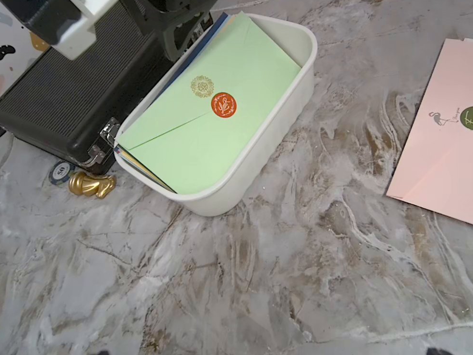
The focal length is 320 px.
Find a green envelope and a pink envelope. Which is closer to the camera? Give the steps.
Green envelope: pixel (185, 139), depth: about 35.1 cm
Pink envelope: pixel (460, 175), depth: about 31.4 cm
Compare the depths: 31.4 < 35.1
Closer to the camera: pink envelope
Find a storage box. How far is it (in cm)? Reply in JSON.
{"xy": [291, 35], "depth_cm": 39.3}
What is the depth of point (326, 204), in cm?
33.5
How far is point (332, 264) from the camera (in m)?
0.305
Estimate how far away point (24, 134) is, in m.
0.422
